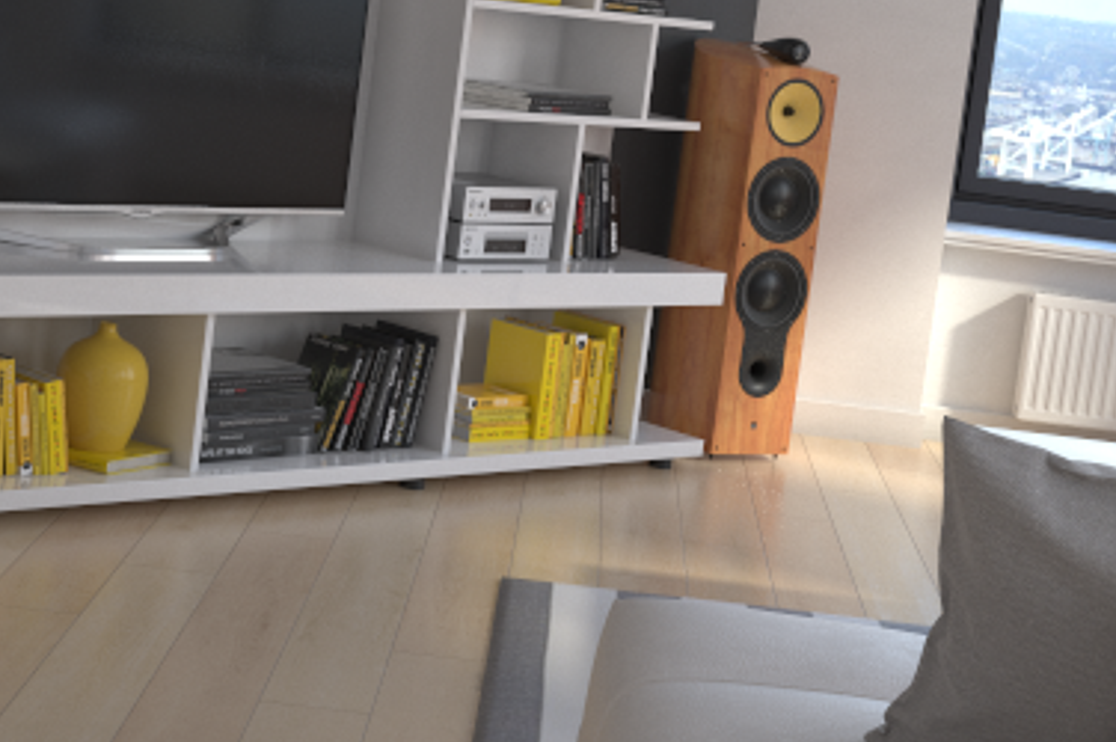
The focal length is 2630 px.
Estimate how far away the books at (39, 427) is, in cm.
526.7
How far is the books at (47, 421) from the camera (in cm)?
529.1
